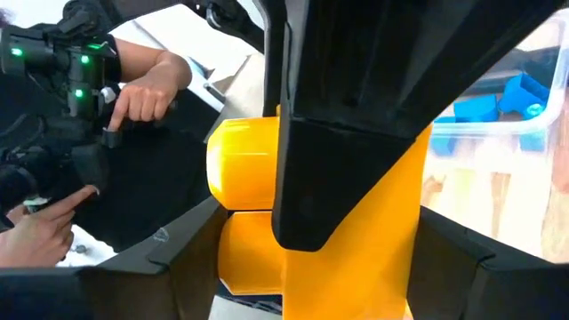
pixel (409, 208) camera range - 0.080 metres.
camera-to-pixel (258, 214) distance - 0.091 metres.
pixel (482, 148) camera depth - 0.479 metres.
depth to pixel (205, 132) - 3.595 metres.
pixel (244, 166) range from camera - 0.080 metres.
depth of pixel (217, 253) - 0.089 metres.
